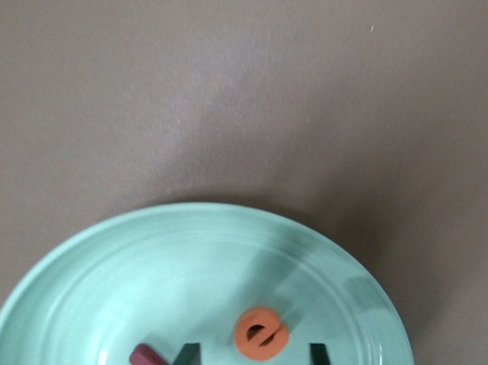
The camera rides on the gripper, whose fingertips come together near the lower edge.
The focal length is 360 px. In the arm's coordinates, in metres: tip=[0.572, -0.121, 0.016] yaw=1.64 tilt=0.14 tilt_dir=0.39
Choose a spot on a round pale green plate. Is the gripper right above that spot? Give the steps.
Round pale green plate: at (165, 277)
Spot straight below the gripper: (254, 352)
Offset right in the image ≈ -0.041 m
Offset up in the image ≈ 0.037 m
Image right, in the arm's axes = (cos(yaw), sin(yaw)) = (cos(1.64), sin(1.64)) = (-0.069, 0.998)
Image up, in the arm's axes = (-sin(yaw), cos(yaw)) = (-0.998, -0.069)
Move = offset right × image right + offset up × image up = -0.041 × (-0.069, 0.998) + 0.037 × (-0.998, -0.069) = (-0.034, -0.043) m
Goal = tip + move = (0.572, -0.121) + (-0.034, -0.043) = (0.538, -0.164) m
Distance to move = √((-0.034)² + (-0.043)²) = 0.055 m
Lined up (within 0.02 m)? 0.055 ≥ 0.02, so no
